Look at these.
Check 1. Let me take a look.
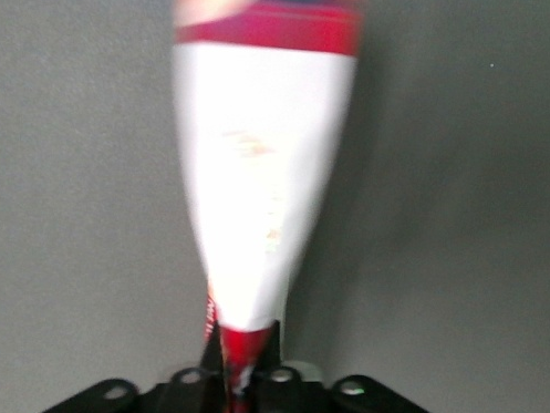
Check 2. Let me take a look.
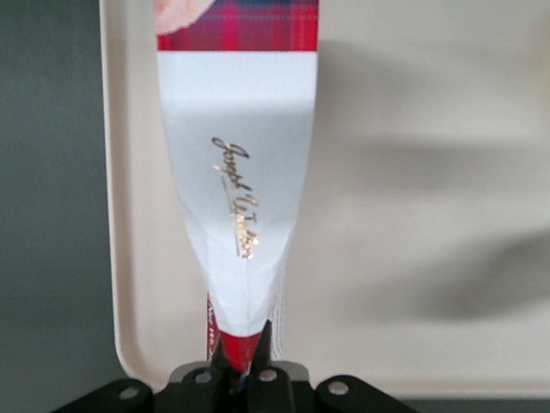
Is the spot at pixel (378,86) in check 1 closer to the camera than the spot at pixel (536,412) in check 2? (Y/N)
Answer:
Y
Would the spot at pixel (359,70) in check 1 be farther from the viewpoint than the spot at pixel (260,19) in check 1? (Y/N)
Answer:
Y
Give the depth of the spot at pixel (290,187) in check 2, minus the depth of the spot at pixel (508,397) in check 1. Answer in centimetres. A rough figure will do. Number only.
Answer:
-12
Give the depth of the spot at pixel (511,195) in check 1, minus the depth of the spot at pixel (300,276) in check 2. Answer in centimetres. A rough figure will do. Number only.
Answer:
-7
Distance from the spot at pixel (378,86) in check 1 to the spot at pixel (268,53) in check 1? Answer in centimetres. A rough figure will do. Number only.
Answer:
9
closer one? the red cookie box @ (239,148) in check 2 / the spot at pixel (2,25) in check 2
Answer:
red cookie box @ (239,148) in check 2
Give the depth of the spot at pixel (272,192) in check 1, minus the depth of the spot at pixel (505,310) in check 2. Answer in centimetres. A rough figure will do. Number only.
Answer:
-16
